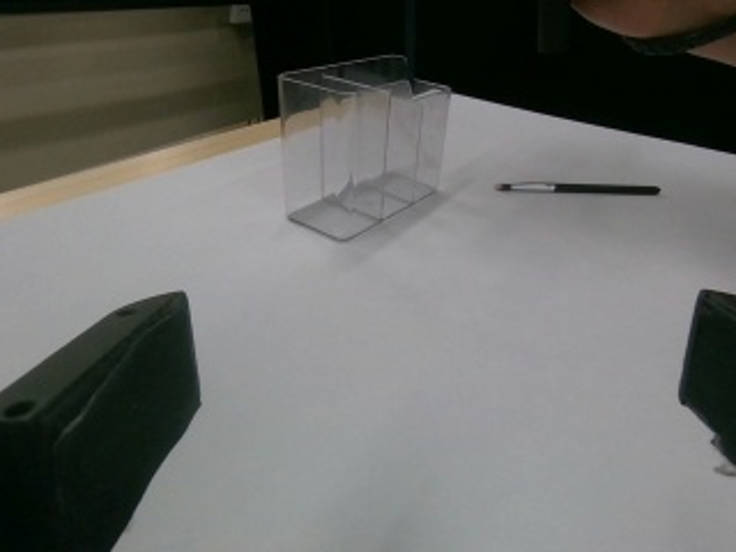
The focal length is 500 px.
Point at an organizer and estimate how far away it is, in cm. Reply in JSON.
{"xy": [362, 116], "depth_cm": 30.5}
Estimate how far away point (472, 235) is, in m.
0.36
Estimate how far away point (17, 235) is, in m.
0.32
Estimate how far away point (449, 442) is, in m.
0.21
